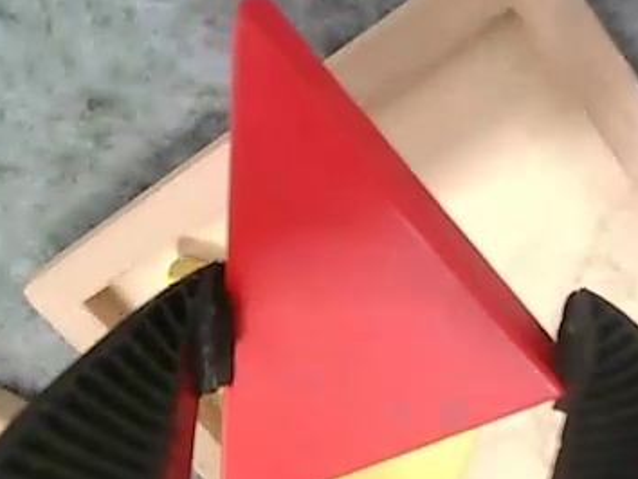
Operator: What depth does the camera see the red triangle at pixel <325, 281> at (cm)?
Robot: The estimated depth of the red triangle at pixel <325, 281> from the camera is 11.6 centimeters.
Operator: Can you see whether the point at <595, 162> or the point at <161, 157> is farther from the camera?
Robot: Depth comparison of the point at <595, 162> and the point at <161, 157>: the farther is the point at <161, 157>.
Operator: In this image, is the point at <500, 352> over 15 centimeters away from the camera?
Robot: No
